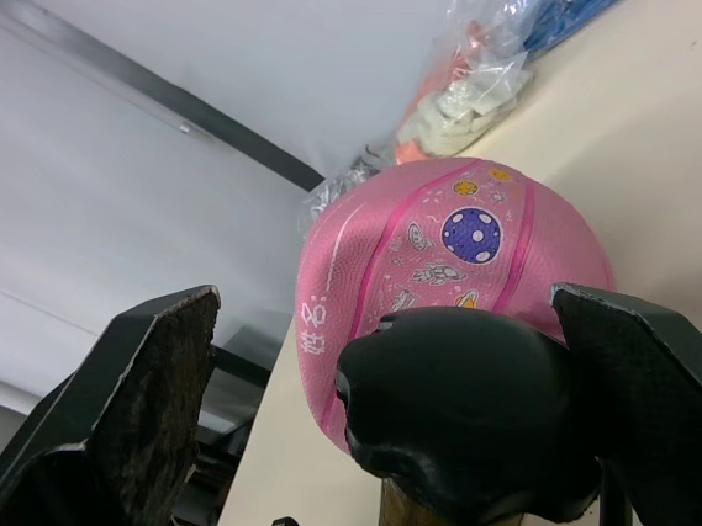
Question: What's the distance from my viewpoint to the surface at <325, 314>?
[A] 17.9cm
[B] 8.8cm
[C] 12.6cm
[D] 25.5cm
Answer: [D]

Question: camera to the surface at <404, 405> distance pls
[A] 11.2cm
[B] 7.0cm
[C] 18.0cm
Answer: [B]

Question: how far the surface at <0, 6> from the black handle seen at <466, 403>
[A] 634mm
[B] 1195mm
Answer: [B]

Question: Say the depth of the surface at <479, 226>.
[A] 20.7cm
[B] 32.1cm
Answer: [A]

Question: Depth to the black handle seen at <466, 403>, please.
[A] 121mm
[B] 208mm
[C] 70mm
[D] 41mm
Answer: [C]

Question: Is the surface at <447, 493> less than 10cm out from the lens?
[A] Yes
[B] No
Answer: [A]

